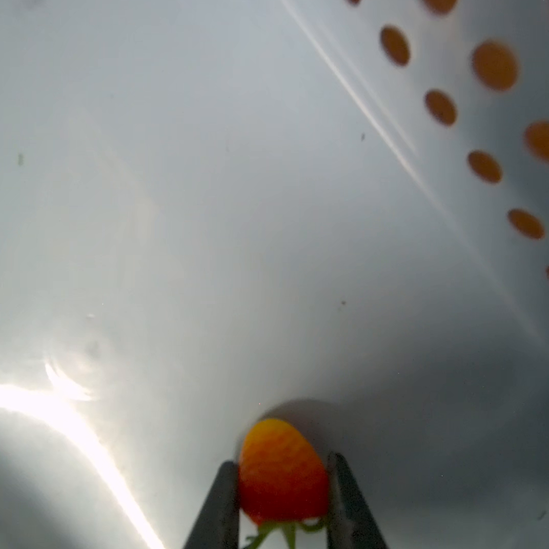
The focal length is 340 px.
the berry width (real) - 2 centimetres
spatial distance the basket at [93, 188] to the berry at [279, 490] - 8 centimetres
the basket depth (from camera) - 9 centimetres
